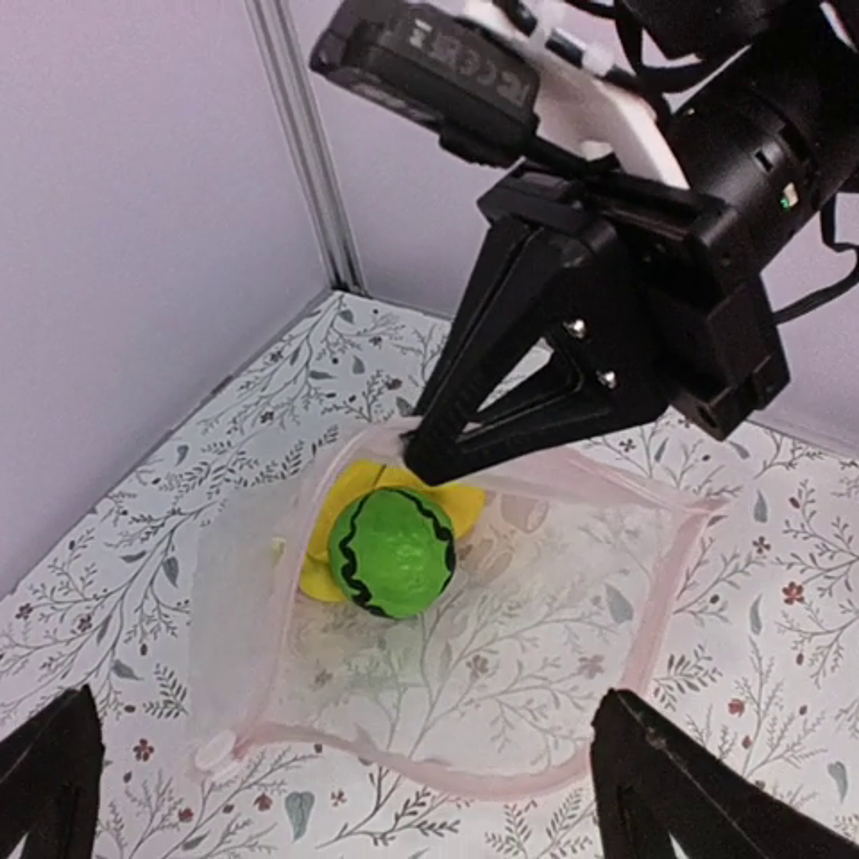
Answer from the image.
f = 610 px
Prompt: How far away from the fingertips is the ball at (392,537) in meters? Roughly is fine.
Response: 0.25

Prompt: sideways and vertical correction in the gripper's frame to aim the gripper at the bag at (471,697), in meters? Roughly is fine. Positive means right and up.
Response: [0.08, -0.23]

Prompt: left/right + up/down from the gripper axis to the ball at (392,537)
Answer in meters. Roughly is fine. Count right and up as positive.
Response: [0.03, -0.12]

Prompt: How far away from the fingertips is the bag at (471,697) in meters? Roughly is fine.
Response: 0.31

